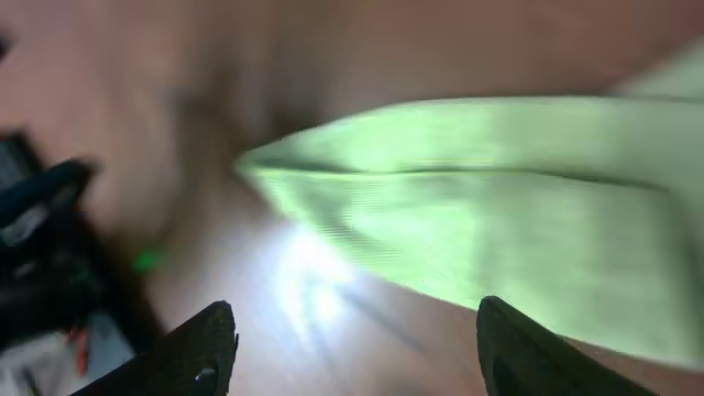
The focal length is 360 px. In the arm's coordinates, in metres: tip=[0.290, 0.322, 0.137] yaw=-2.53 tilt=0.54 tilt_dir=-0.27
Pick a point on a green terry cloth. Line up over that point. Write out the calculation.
Green terry cloth: at (524, 199)
Where the gripper would land: (430, 246)
Offset right in the image ~ 0.055 m
Offset up in the image ~ 0.031 m
Image right, in the arm's axes = (cos(yaw), sin(yaw)) = (cos(-2.53), sin(-2.53)) = (-0.819, -0.574)
Image up, in the arm's axes = (-sin(yaw), cos(yaw)) = (0.574, -0.819)
Move = offset right * image right + offset up * image up = 0.055 * (-0.819, -0.574) + 0.031 * (0.574, -0.819) = (-0.027, -0.057) m
New position = tip + move = (0.290, 0.322) + (-0.027, -0.057) = (0.263, 0.265) m
Distance to move = sqrt((-0.027)**2 + (-0.057)**2) = 0.063 m
Lined up before the move (within 0.02 m)? 0.063 >= 0.02, so no
